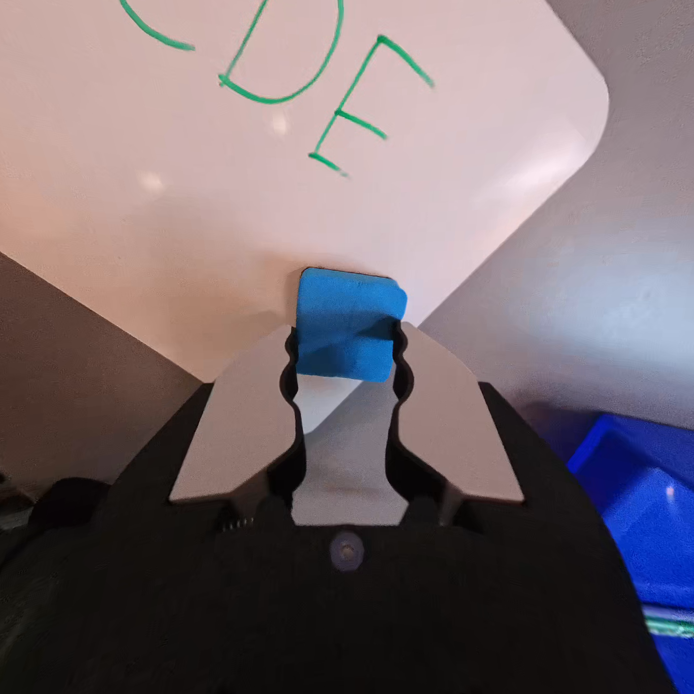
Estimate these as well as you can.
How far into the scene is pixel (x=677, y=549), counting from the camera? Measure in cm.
21.2 centimeters
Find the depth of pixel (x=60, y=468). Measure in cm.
23.2 centimeters
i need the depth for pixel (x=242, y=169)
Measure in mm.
134 millimeters
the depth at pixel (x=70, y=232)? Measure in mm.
152 millimeters
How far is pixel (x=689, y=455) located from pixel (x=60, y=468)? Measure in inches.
15.9 inches
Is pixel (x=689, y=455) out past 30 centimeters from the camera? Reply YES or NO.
NO
